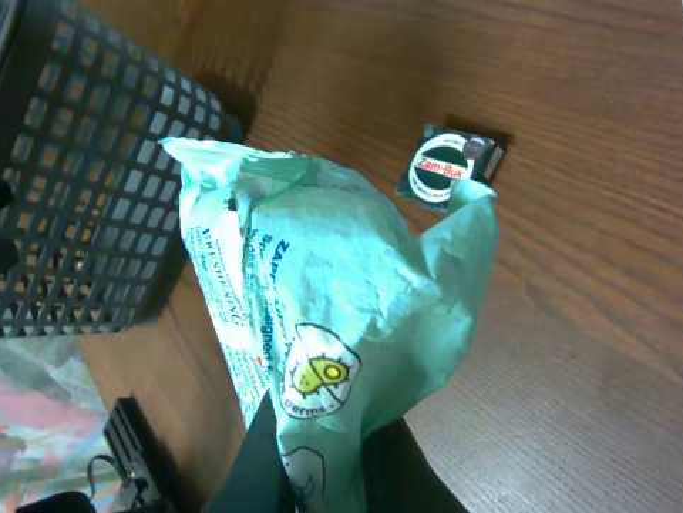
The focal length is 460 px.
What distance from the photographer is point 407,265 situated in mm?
70

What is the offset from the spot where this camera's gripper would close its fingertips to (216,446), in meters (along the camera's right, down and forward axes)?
(-0.133, 0.177, 0.411)

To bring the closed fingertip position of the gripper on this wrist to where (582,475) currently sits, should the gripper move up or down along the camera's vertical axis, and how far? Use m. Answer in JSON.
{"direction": "down", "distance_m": 0.099}

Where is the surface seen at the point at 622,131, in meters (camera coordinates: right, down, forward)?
(0.185, -0.082, 0.313)

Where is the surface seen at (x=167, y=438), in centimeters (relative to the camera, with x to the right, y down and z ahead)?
(-22.0, 22.9, 56.8)

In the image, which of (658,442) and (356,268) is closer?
(356,268)

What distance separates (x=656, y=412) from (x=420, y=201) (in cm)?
20.3

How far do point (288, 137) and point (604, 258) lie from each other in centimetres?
35.3

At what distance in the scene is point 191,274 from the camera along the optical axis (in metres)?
0.605

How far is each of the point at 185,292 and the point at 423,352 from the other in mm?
579

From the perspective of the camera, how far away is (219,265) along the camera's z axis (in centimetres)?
9.1

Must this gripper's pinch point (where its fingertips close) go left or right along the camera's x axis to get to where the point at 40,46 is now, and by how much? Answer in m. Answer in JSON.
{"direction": "left", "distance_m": 0.254}

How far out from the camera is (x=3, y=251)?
0.770 feet

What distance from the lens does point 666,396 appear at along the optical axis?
0.891 feet

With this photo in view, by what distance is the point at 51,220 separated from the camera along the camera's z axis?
0.458 m

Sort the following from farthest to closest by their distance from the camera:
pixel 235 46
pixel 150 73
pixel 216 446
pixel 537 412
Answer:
1. pixel 235 46
2. pixel 216 446
3. pixel 150 73
4. pixel 537 412

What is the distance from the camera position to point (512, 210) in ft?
1.145

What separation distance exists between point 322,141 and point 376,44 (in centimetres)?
11.1

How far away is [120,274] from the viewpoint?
551 millimetres

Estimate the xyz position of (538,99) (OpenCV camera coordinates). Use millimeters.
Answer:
(147, -118, 354)

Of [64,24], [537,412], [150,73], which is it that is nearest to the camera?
[537,412]

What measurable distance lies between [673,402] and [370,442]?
276 millimetres

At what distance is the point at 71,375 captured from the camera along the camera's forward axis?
97.7cm

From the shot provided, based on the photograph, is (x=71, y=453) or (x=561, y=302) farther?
(x=71, y=453)

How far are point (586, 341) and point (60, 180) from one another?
47.9 centimetres

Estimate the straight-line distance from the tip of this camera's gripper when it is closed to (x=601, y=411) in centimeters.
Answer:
26.1

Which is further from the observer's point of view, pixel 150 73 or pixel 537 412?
pixel 150 73
